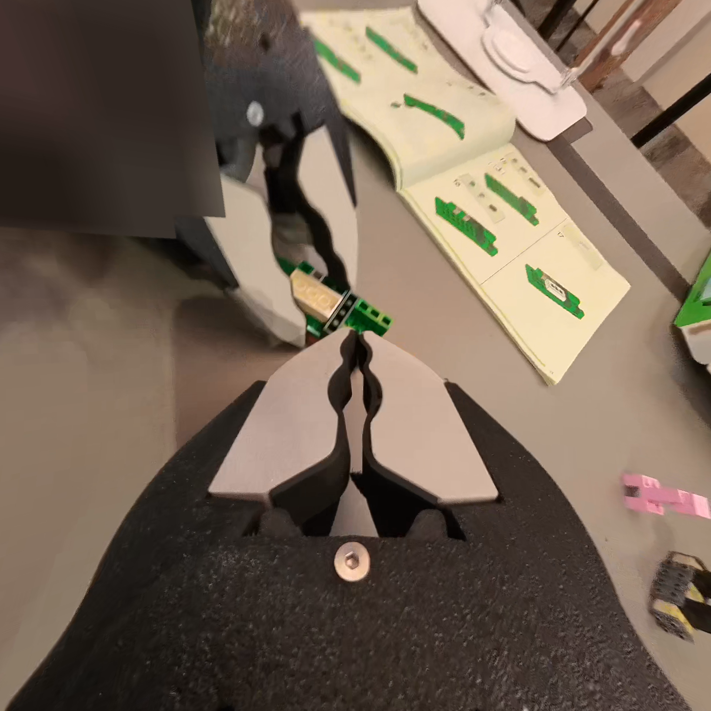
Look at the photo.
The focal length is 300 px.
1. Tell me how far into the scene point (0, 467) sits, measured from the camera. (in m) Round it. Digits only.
0.12
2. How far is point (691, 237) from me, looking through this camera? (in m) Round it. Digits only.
0.40
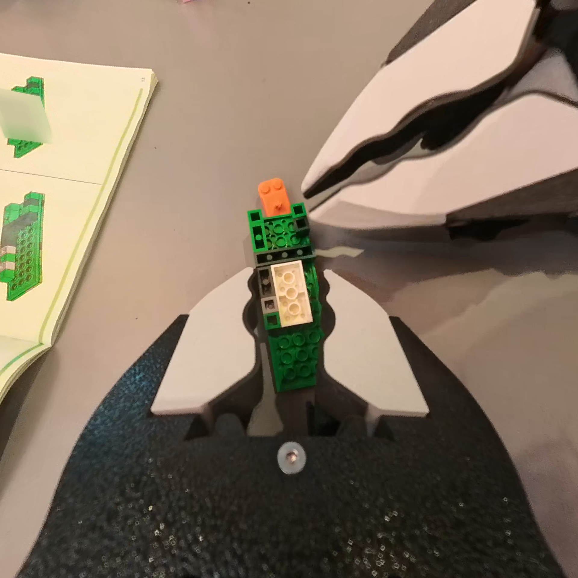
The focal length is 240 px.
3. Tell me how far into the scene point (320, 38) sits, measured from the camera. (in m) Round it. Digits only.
0.20
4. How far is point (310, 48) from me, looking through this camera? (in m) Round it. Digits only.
0.19
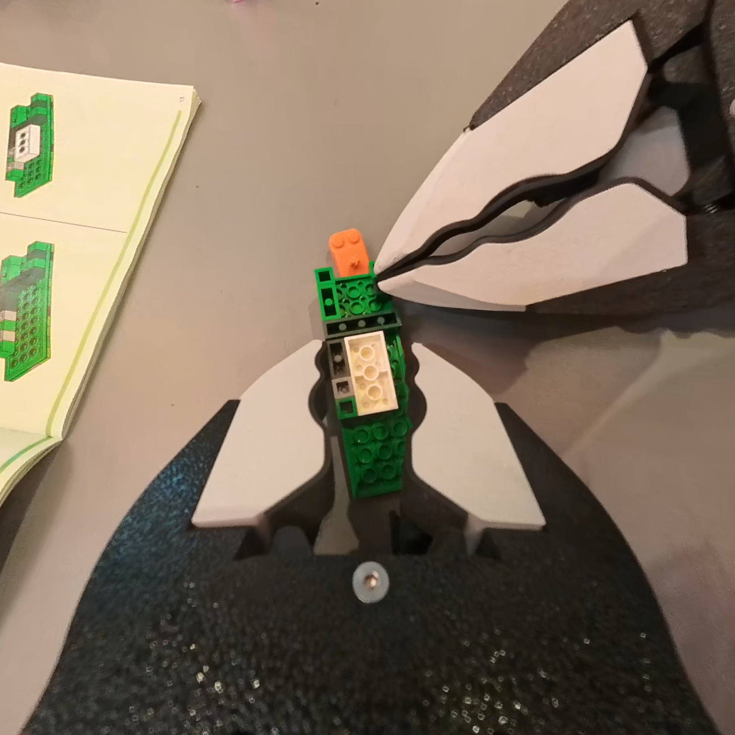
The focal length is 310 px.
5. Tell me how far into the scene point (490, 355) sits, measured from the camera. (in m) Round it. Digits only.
0.15
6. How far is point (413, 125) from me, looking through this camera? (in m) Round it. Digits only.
0.18
